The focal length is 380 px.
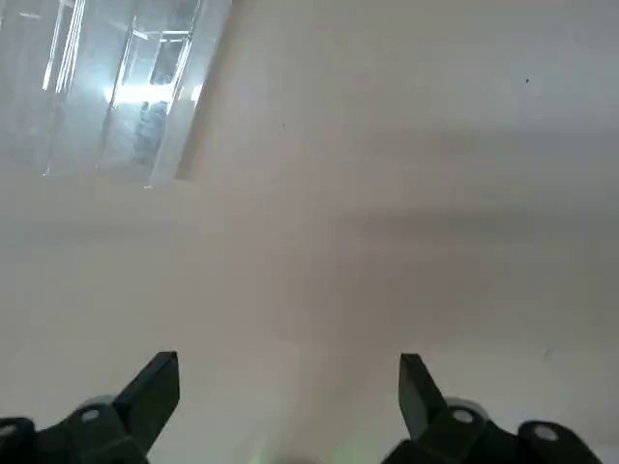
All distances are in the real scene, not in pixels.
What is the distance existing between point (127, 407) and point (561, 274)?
572 millimetres

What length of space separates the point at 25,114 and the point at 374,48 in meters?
0.452

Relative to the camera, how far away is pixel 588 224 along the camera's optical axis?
1.614ft

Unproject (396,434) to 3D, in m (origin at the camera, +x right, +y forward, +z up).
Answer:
(0.141, 0.618, -0.327)

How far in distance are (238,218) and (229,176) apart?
0.194 feet

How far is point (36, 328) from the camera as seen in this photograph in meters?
0.591

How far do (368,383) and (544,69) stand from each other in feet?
1.608

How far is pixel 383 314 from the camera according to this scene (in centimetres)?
55.0

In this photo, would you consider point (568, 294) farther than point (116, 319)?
No

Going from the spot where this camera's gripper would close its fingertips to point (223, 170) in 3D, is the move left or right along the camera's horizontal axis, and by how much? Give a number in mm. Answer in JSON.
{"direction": "left", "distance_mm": 107}

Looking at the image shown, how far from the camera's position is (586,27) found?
16.66 inches

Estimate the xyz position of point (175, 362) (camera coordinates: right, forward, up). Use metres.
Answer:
(-0.055, 0.150, -0.050)

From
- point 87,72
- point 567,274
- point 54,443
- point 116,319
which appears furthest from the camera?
point 116,319

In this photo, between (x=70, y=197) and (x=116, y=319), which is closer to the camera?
(x=70, y=197)

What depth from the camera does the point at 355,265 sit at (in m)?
0.528

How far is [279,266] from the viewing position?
21.07 inches

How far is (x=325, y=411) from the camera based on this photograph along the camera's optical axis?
61.2cm

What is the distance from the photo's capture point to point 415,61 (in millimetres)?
443

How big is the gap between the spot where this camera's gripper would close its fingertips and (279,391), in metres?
0.491

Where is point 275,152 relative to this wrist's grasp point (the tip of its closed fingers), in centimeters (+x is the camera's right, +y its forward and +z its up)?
(-3.8, 33.0, 16.1)

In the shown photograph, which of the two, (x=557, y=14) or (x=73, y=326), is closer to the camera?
(x=557, y=14)

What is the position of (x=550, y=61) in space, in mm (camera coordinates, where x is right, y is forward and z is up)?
(281, 435, 206)

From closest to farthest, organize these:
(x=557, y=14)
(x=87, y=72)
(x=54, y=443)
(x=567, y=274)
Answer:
(x=54, y=443) → (x=557, y=14) → (x=87, y=72) → (x=567, y=274)

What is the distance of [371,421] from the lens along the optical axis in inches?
24.11

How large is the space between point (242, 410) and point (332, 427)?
0.500ft

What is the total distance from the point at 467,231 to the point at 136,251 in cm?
46.5

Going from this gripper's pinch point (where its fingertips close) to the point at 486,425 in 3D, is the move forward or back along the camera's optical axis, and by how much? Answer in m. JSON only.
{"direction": "back", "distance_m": 0.063}
